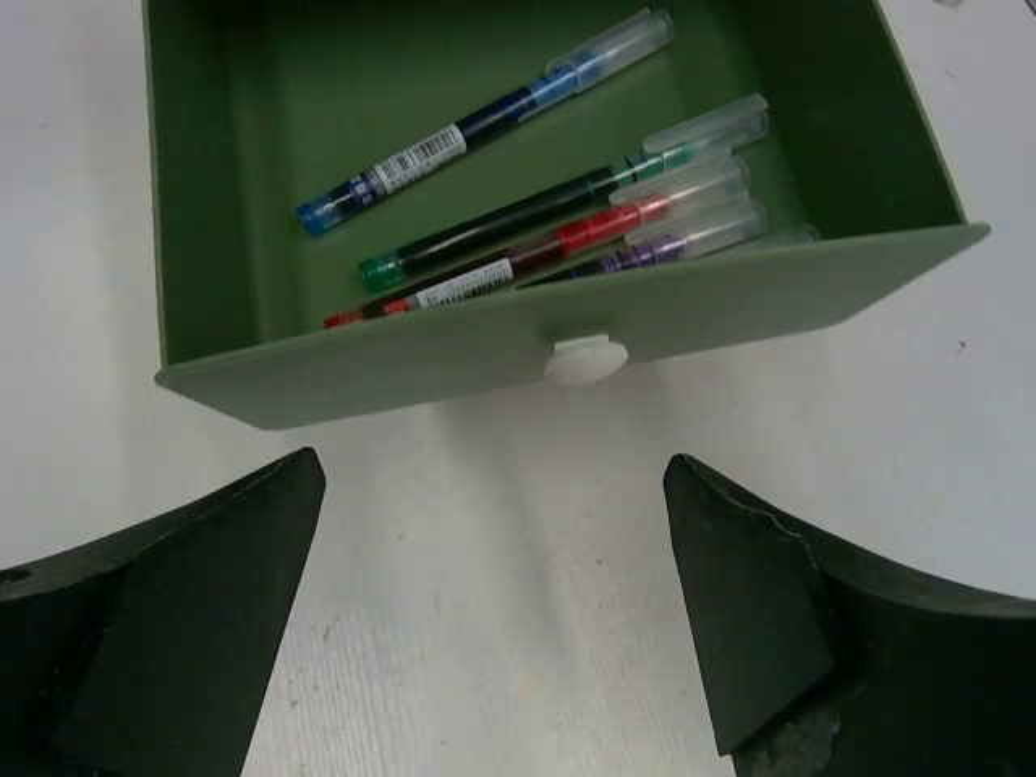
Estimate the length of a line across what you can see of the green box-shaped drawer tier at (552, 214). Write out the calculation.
True size ~ 18.5 cm
Edges: (156, 214), (962, 214)
Size in pixels = 962 - 156 = 806 px
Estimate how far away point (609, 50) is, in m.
0.211
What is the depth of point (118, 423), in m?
0.331
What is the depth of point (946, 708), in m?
0.057
